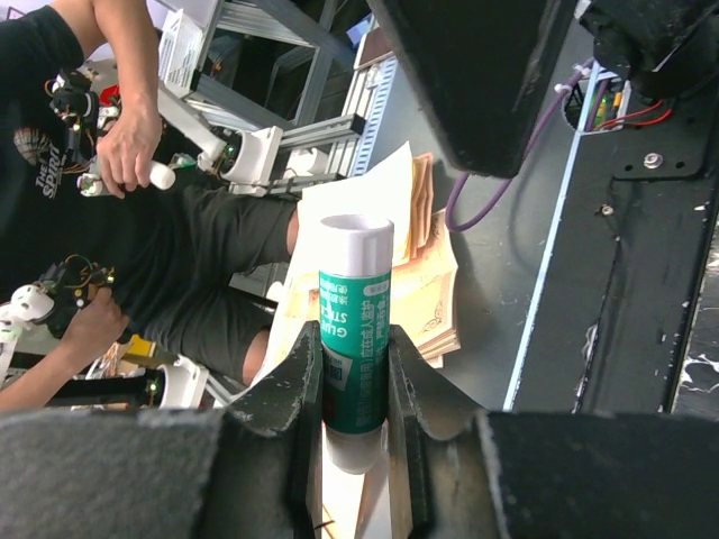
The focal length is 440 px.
1. How wide do my fingers need to spread to hold the glue stick seen at <355, 264>?
The span of the glue stick seen at <355, 264> from edge to edge is 0.7in.
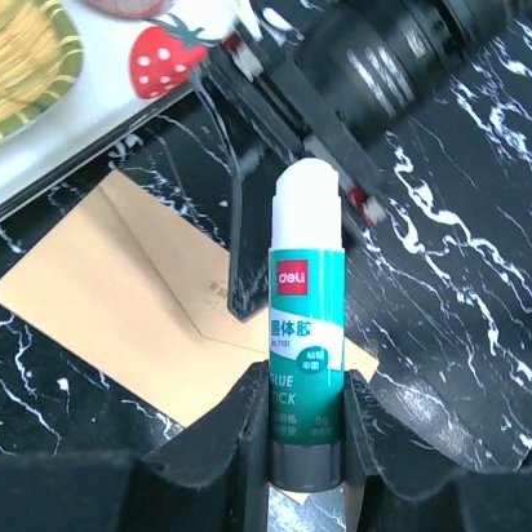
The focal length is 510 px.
2. How wide do my fingers need to spread to hold the white cap seen at <307, 199>?
The span of the white cap seen at <307, 199> from edge to edge is 0.7in.
